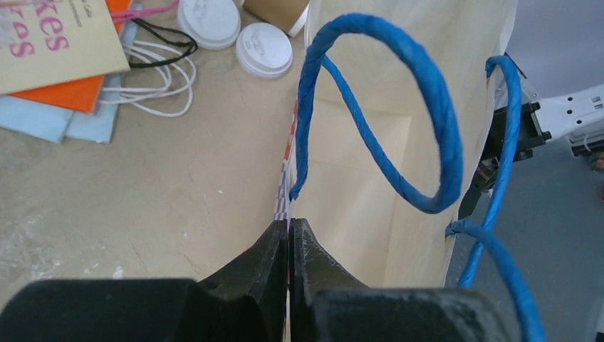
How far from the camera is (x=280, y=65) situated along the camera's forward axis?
46.8 centimetres

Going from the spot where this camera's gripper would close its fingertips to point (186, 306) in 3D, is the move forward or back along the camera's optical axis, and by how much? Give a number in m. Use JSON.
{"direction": "back", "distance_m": 0.111}

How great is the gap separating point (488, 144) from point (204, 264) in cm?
47.9

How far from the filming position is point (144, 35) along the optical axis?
422mm

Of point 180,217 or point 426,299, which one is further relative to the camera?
point 180,217

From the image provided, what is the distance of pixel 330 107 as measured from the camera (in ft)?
1.64

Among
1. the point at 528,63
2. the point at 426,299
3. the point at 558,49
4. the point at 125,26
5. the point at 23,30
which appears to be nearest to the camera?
the point at 426,299

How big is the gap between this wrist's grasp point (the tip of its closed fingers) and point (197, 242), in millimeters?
289

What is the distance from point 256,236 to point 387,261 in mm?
208

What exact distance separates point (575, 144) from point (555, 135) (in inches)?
13.85

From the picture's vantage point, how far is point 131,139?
0.39 m

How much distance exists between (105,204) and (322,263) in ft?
1.22

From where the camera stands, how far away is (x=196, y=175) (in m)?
0.41

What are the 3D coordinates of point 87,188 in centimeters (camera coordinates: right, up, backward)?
(-26.3, -1.7, -36.3)

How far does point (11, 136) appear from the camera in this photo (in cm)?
34.6

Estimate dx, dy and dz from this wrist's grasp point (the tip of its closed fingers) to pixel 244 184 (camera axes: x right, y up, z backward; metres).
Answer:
(-0.080, 0.011, -0.285)

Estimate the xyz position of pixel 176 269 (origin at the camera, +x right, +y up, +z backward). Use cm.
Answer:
(-16.2, -11.9, -38.0)

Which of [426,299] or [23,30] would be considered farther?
[23,30]

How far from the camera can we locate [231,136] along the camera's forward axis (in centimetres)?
44.0

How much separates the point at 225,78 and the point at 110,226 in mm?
252

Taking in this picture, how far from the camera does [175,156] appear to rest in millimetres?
407

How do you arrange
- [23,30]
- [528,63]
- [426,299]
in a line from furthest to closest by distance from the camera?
[528,63], [23,30], [426,299]

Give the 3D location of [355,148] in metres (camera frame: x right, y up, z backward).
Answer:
(0.081, 0.042, -0.511)

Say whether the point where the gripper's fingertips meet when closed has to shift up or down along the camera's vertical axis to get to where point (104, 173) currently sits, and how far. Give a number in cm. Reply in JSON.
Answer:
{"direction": "up", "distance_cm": 2.6}

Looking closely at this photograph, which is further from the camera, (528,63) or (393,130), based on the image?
(528,63)

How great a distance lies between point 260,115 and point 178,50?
147 millimetres

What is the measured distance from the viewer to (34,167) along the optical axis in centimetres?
34.8
